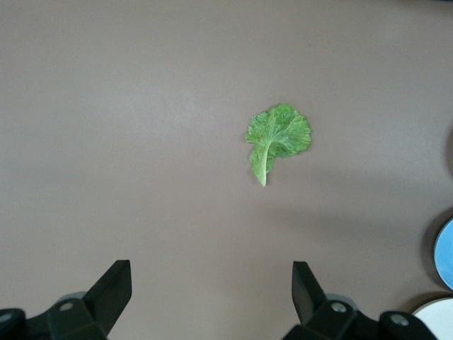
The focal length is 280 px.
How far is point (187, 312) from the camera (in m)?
0.652
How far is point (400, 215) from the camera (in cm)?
57.5
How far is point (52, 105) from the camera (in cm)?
62.5
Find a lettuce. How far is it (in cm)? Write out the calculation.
Pixel: (277, 138)
Endpoints: (249, 159), (301, 114)
Size in the image = √((301 - 249)² + (159 - 114)²) = 69 px
True size ≈ 14.3 cm
Distance from the camera = focal length · true size / size in the image = 280 · 14.3 / 69 = 58.0 cm
